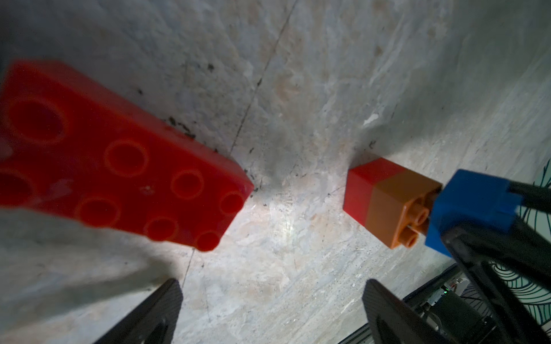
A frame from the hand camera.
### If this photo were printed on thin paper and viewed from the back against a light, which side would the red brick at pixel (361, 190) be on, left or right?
left

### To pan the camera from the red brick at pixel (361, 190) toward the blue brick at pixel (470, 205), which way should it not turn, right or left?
left

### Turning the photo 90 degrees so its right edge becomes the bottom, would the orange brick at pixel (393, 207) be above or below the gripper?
below

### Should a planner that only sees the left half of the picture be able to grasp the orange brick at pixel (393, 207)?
no

